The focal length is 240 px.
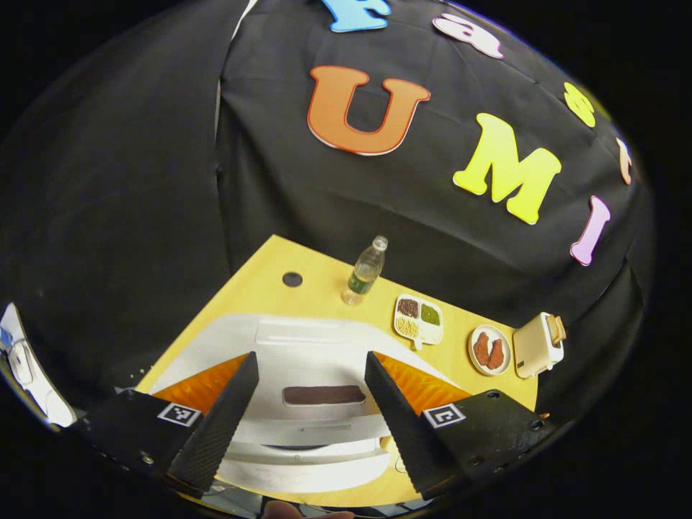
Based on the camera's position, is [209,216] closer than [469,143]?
No

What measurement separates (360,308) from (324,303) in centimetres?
9.3

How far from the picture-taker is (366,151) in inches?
21.55

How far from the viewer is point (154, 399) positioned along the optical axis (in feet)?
0.178

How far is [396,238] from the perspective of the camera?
27.73 inches

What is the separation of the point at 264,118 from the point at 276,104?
59mm

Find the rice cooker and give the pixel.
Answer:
(293,346)

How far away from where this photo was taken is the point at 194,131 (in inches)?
17.21

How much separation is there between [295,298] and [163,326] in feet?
2.198

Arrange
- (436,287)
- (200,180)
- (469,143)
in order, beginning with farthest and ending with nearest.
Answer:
(436,287) → (200,180) → (469,143)

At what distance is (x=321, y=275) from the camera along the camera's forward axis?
619 millimetres

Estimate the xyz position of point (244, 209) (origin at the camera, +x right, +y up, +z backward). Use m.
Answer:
(-0.345, 0.198, -0.716)

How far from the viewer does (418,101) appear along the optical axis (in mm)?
430

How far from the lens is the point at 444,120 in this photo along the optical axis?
0.452 meters

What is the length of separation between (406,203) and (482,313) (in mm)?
626

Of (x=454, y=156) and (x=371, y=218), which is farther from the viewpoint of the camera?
(x=371, y=218)

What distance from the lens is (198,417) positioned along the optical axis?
0.055 meters

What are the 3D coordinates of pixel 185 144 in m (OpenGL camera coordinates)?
(-0.424, 0.365, -0.439)
